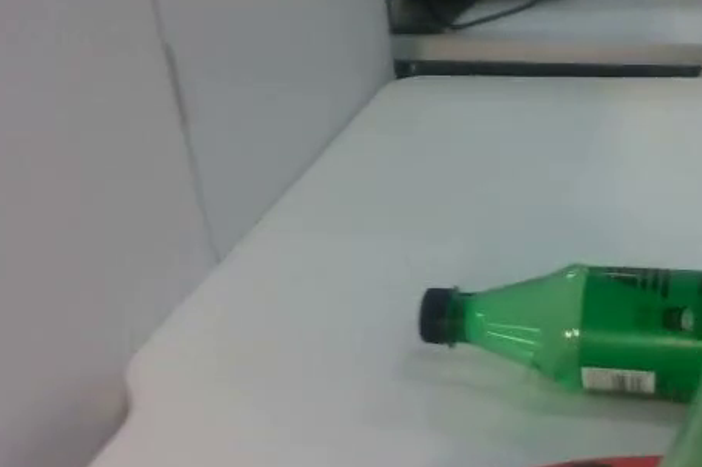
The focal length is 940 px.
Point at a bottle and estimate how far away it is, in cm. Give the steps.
Location: (607, 330)
Edge pixels: (563, 385), (576, 265)
Apparent span = √((576 - 563)² + (385 - 265)²) = 121 px
True span ≈ 5.7 cm
Depth = focal length · true span / apparent span = 940 · 5.7 / 121 = 44.3 cm
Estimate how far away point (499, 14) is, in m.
1.19
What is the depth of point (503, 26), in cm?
114.5
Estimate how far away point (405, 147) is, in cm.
76.0
